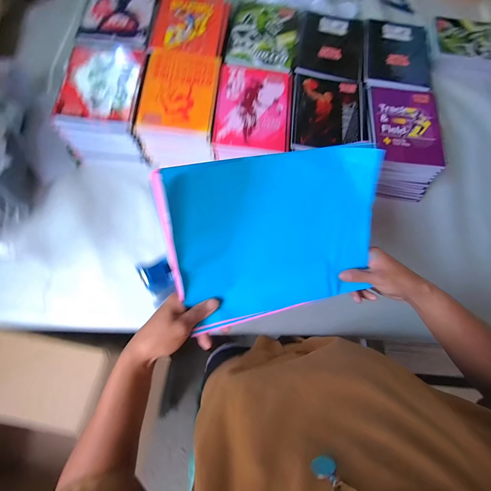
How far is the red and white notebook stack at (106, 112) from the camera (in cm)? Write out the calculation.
Edges: (99, 45), (99, 161)
Real span ≈ 25.6 cm
Span in pixels = 161 - 45 = 116 px
Focal length ≈ 250 px
Distance from the camera = focal length × real span / span in pixels = 250 × 25.6 / 116 = 55.2 cm
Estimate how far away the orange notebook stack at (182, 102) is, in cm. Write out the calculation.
Edges: (174, 50), (174, 166)
Real span ≈ 25.7 cm
Span in pixels = 166 - 50 = 116 px
Distance from the camera = focal length × real span / span in pixels = 250 × 25.7 / 116 = 55.4 cm
